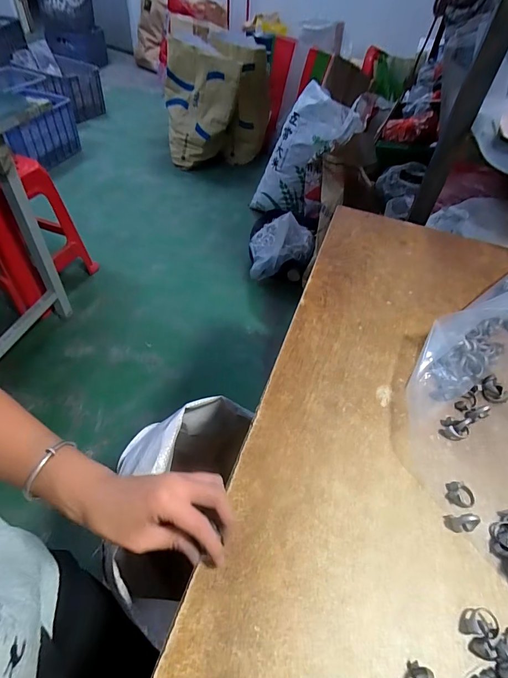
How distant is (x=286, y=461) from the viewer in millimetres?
374

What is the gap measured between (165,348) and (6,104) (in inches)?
33.40

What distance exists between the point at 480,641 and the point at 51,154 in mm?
2821

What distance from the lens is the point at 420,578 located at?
1.036 ft

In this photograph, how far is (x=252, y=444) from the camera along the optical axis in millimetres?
383

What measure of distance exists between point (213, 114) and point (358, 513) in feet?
7.420

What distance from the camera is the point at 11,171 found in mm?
1025

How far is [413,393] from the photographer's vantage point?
435 mm

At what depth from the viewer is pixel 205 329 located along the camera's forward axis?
1.492 metres

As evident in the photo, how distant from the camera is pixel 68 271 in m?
1.653

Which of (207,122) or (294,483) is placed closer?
(294,483)

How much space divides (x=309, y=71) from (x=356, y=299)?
6.509ft

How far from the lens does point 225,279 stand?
1.694m

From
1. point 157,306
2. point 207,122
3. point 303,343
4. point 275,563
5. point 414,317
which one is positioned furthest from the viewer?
point 207,122

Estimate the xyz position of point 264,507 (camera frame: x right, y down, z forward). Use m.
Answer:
(0.010, 0.159, 0.343)

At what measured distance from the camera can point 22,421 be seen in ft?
1.157

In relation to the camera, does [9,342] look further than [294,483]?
Yes

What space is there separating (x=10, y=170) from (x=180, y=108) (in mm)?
1446

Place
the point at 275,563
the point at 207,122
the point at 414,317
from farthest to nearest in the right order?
the point at 207,122 > the point at 414,317 > the point at 275,563

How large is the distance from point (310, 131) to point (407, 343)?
138.5 cm

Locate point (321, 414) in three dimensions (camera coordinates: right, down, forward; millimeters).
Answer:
(77, 86, 413)

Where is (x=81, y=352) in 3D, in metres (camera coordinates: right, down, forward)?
(-0.652, 0.051, 1.368)
